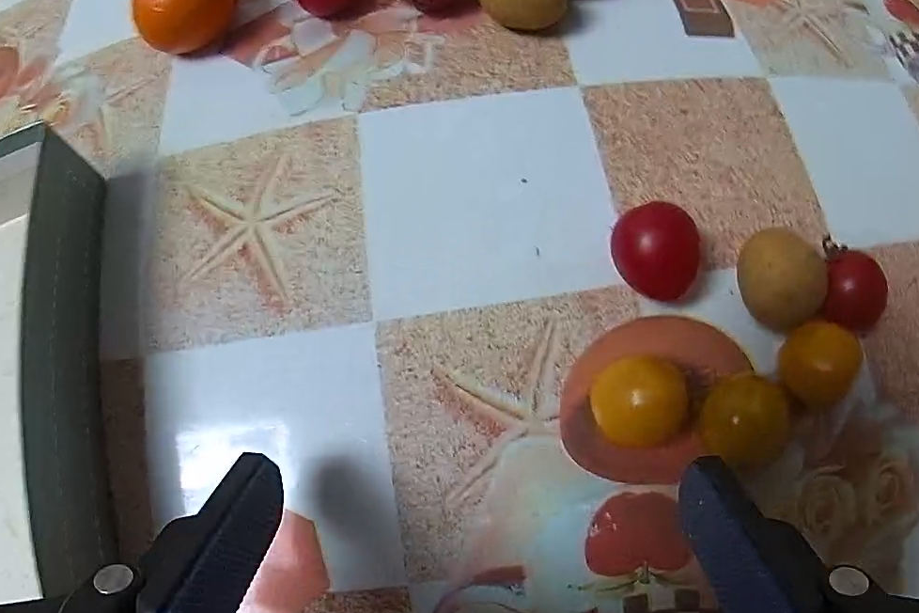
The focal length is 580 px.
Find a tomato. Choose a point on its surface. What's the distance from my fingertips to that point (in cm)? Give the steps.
Where the fingertips would meet: at (476, 453), depth ~ 13.1 cm
Tomato: at (657, 243), depth ~ 12.8 cm
Ahead = object depth - fingertip depth = 12.8 - 13.1 = -0.3 cm
Right of the fingertips ~ 4.2 cm
Down from the fingertips ~ -4.8 cm
Distance = sqrt(ahead**2 + right**2 + down**2) = sqrt((-0.3)**2 + 4.2**2 + (-4.8)**2) = 6.4 cm
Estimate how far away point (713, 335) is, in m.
0.140
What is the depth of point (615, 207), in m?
0.151
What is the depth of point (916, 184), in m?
0.154
